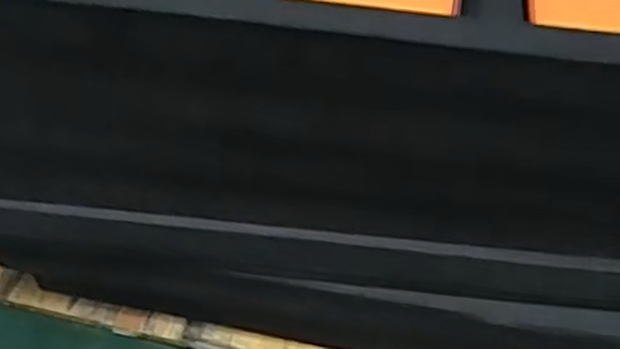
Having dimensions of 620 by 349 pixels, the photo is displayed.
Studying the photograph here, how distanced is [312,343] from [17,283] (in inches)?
6.92

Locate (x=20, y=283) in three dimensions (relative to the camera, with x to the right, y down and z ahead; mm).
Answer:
(-166, 62, 436)

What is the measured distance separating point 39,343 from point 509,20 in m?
0.309

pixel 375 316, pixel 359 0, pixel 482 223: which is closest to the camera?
pixel 359 0

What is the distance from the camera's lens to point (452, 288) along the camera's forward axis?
1.189 feet

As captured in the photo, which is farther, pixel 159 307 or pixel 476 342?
pixel 159 307

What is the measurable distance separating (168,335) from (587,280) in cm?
22.5

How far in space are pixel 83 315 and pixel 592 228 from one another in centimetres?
28.1

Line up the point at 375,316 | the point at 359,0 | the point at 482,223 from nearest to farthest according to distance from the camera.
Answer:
the point at 359,0
the point at 482,223
the point at 375,316

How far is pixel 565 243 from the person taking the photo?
1.129ft

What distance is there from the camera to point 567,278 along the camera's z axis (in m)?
0.348

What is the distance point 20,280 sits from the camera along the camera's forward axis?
17.21 inches

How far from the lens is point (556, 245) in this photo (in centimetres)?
34.5

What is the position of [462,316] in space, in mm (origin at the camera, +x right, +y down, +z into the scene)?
(79, 73, 375)

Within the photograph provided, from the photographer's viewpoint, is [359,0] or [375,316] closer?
[359,0]

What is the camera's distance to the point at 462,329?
38.2cm

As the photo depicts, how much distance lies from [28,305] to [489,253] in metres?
0.261

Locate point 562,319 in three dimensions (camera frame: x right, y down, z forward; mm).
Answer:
(125, 71, 356)

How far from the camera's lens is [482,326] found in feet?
1.231

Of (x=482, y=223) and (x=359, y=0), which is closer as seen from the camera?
(x=359, y=0)

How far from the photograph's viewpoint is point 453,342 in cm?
38.8

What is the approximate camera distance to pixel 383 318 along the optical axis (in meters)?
0.394

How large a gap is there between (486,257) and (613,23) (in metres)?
0.130
